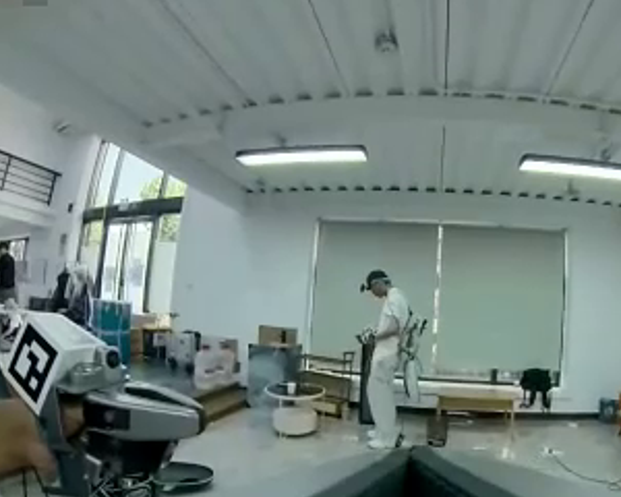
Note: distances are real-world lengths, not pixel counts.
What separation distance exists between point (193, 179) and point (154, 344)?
2.767m

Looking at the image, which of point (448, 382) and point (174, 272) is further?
point (174, 272)

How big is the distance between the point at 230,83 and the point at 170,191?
13.611 feet

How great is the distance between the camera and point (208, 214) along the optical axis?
219.52 inches

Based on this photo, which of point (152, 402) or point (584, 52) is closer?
point (152, 402)

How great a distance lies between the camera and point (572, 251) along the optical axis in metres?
3.318

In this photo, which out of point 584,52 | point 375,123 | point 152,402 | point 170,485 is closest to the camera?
point 152,402

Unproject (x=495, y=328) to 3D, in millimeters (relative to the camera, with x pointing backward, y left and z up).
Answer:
(-3640, -2478, -1068)

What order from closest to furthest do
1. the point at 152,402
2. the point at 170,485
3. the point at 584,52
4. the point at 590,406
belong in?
the point at 152,402 → the point at 584,52 → the point at 170,485 → the point at 590,406

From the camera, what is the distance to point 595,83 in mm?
1500

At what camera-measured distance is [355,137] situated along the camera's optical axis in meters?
3.138

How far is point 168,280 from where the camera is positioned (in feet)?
19.620

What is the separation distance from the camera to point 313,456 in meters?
2.512

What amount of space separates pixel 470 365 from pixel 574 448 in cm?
177.0

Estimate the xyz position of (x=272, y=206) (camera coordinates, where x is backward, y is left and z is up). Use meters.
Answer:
(-5.151, 0.611, 0.669)

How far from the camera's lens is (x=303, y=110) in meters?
2.653

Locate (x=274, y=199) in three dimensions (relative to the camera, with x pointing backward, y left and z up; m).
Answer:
(-5.154, 0.581, 0.768)

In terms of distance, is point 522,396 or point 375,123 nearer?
point 375,123

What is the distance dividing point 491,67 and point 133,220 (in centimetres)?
661.1

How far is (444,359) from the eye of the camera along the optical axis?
3856 millimetres

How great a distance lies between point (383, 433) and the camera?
2.550 meters

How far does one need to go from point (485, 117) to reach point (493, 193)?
212.4 cm

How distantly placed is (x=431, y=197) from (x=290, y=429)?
11.445 ft
